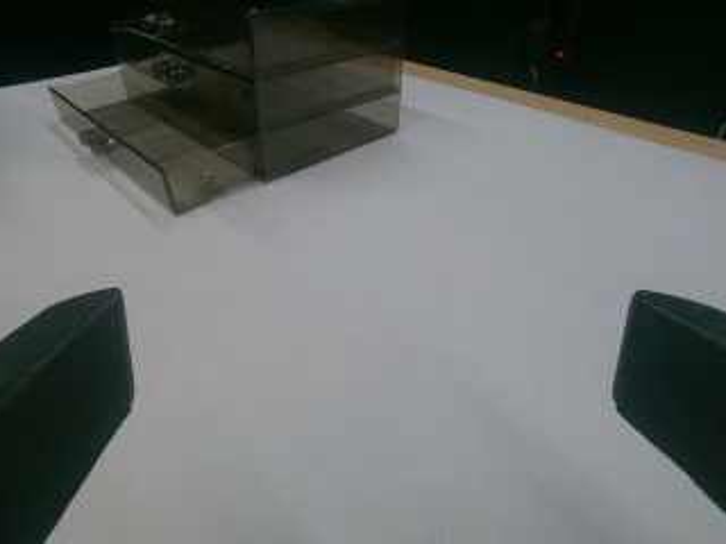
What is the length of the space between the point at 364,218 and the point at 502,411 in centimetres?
14.9

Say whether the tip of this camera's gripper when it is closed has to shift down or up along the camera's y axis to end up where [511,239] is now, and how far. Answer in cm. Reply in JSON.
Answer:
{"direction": "up", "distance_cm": 2.5}

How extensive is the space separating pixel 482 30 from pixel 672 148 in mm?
1647

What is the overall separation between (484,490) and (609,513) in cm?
3.8

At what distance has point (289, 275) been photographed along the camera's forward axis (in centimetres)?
25.6

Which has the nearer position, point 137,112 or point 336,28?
point 336,28

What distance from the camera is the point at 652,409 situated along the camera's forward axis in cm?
8.7

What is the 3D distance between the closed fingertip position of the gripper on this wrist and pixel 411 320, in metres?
0.122

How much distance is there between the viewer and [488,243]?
0.931 ft

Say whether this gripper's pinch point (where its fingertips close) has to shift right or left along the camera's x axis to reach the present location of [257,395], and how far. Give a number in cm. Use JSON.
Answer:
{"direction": "left", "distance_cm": 4.0}

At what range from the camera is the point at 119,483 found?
161 mm

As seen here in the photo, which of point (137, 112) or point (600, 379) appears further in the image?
point (137, 112)

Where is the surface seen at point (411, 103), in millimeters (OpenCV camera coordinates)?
(45, -159, 468)

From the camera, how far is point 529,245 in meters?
0.282

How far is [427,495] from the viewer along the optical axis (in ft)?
0.540

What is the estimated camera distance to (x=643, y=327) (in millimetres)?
88

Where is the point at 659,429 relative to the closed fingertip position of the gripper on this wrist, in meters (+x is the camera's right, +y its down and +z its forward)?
(0.051, 0.020, -0.026)

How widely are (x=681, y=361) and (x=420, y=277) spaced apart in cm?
17.8

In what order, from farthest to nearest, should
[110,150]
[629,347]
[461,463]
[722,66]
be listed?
[722,66] > [110,150] > [461,463] > [629,347]

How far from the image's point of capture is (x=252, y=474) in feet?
0.546

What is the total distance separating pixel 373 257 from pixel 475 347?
7.9cm

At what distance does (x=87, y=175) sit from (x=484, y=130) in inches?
12.34

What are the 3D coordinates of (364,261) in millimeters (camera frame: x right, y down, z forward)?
(0, -6, 267)

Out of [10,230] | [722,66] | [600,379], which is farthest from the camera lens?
[722,66]

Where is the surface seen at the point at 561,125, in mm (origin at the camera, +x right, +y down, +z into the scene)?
(164, -122, 426)

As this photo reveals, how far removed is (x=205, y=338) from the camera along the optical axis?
217 mm
